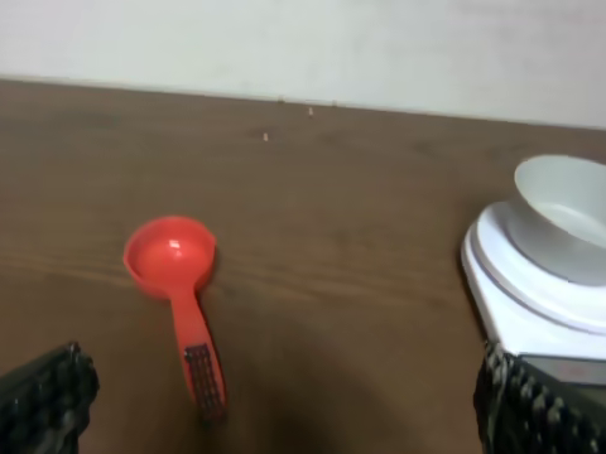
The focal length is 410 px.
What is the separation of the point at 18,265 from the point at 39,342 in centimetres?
8.1

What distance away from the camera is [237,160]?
1.485 feet

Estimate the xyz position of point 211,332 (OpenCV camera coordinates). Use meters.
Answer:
(-0.065, 0.074, 0.287)

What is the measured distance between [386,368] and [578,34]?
505 mm

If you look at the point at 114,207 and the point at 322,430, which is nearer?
the point at 322,430

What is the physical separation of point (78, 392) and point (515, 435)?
96mm

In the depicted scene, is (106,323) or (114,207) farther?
(114,207)

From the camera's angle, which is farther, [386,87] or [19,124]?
[386,87]

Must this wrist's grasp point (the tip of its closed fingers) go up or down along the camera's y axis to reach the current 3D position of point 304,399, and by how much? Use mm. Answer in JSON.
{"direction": "down", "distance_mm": 75}

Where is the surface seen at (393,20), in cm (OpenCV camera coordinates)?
(11.2, -25.7, 51.2)

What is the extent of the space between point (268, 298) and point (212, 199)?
0.130 meters

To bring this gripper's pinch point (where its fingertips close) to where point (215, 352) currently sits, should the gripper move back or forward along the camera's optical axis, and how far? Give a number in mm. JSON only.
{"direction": "forward", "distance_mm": 173}

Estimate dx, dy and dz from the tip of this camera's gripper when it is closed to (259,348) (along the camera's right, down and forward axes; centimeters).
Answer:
(-2.6, 5.0, 18.7)

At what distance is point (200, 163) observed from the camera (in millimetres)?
441

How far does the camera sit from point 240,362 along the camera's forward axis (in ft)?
0.896

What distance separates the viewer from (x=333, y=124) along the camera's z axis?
53.8 centimetres

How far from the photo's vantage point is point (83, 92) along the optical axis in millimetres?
541

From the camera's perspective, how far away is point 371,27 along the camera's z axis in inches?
20.33

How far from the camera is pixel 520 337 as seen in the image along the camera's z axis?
0.284m

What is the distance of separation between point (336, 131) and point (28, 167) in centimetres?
34.8

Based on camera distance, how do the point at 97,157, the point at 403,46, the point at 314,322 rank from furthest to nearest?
the point at 403,46 → the point at 97,157 → the point at 314,322

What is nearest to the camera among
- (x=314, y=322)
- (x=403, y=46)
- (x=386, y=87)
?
(x=314, y=322)

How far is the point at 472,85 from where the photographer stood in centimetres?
56.4

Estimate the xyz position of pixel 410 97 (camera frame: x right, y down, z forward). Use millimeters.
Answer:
(150, -180, 577)

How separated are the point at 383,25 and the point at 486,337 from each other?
395 millimetres

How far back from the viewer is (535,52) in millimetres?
535

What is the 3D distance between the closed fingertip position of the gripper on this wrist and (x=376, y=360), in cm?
20.6
